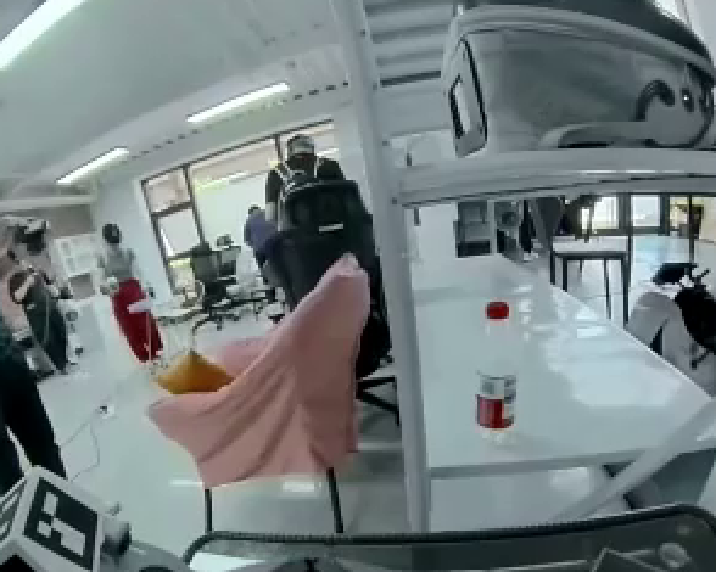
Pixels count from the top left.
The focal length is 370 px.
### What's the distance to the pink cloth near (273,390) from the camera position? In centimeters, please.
91 centimeters, roughly.

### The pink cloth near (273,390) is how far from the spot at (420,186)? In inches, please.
Approximately 27 inches.

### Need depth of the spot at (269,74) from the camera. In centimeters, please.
Its depth is about 395 centimeters.

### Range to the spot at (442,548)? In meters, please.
The camera is 0.34 meters from the spot at (442,548).

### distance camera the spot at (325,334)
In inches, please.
37 inches, roughly.

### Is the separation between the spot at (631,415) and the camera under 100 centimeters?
Yes.

